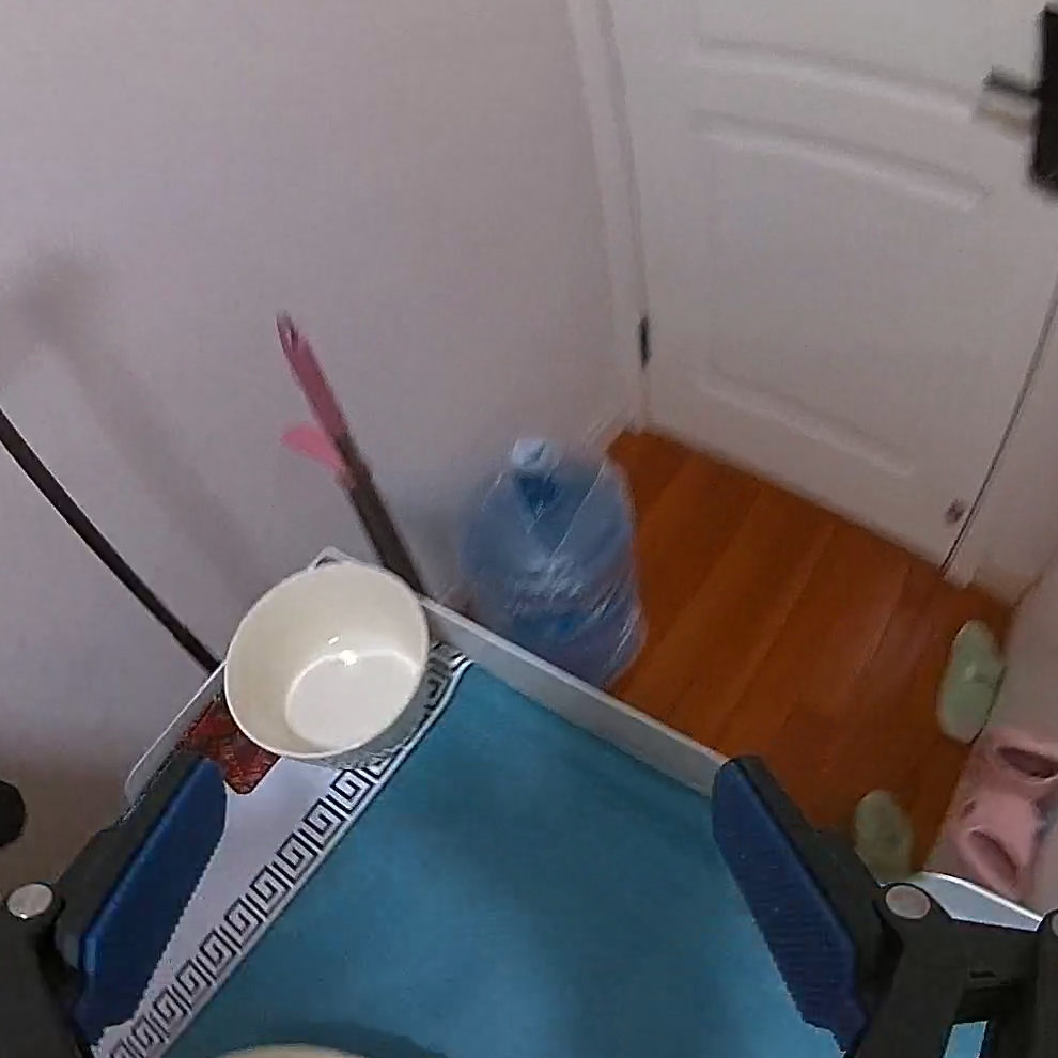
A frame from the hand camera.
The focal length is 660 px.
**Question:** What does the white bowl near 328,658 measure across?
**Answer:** 4.4 in.

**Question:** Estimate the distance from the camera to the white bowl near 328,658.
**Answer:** 15.3 in.

